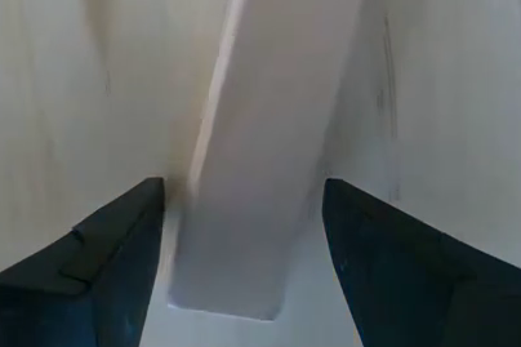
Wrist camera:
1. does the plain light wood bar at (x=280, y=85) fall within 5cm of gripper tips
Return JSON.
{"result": true}
